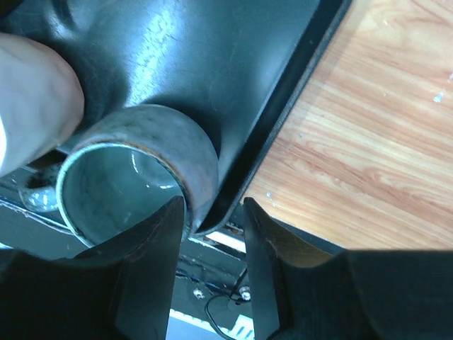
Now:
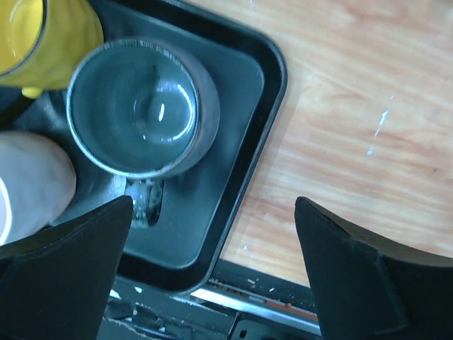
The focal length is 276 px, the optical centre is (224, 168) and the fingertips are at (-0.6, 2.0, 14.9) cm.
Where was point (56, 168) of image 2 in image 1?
[60, 85]
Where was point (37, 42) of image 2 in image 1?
out of view
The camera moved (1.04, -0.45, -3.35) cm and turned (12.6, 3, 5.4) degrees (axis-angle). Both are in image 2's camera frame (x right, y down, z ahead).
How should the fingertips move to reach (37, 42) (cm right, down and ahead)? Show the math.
Same point in image 1: out of view, so can't triangulate
Estimated depth: about 15.3 cm
Right of the camera: about -10.5 cm
Down from the camera: about -7.1 cm
Offset = (right, down, depth) - fingertips = (-10.5, -7.1, 15.3) - (-0.6, 2.0, 14.9) = (-9.9, -9.1, 0.4) cm
If I closed now, would that point be between the fingertips? no
